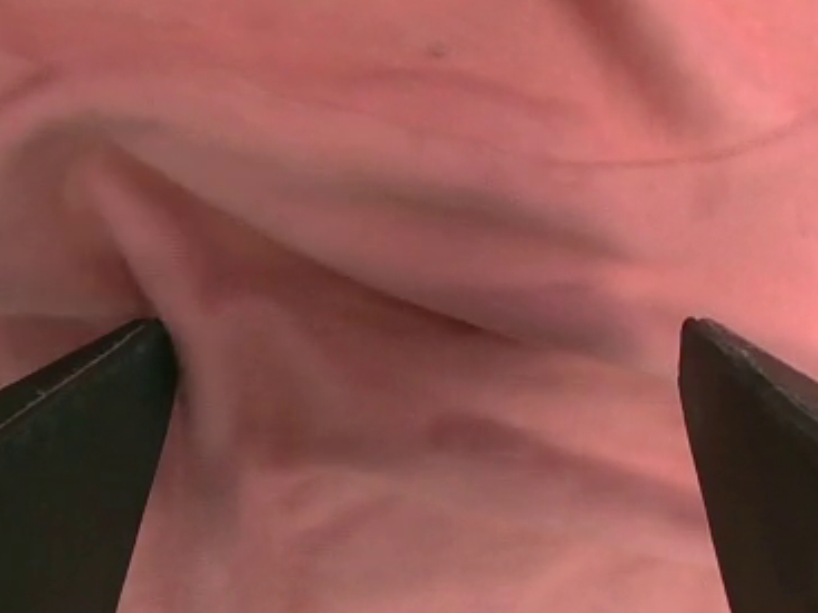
- estimated depth of the cloth near (x=400, y=21) (centimeters): 15.3
- hand lateral shift for the cloth near (x=400, y=21) (centimeters): left: 0.4
